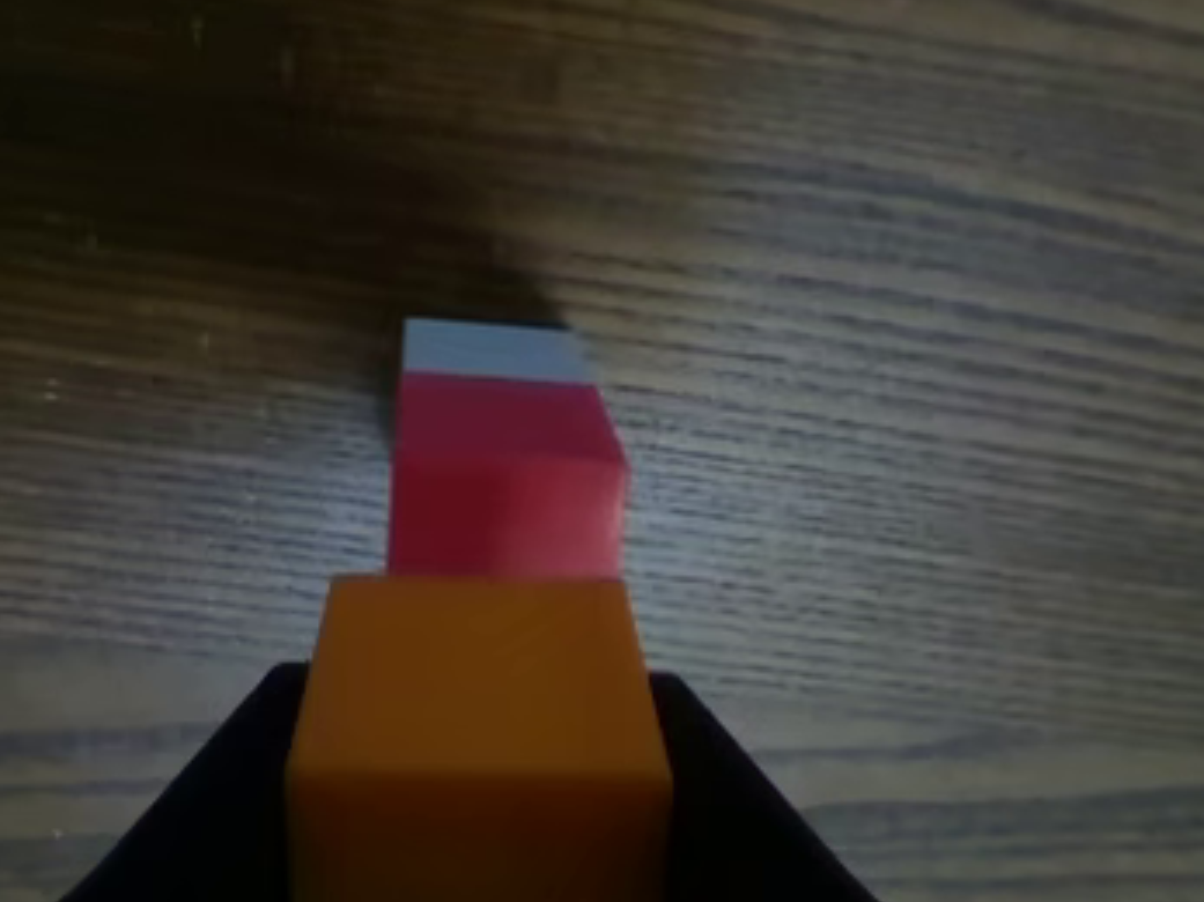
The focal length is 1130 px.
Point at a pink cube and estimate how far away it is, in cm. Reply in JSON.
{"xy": [504, 466], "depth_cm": 12.1}
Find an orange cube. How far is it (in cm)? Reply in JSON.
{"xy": [484, 730], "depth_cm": 8.0}
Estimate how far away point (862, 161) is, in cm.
16.6
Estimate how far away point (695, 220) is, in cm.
16.7
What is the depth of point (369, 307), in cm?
16.9
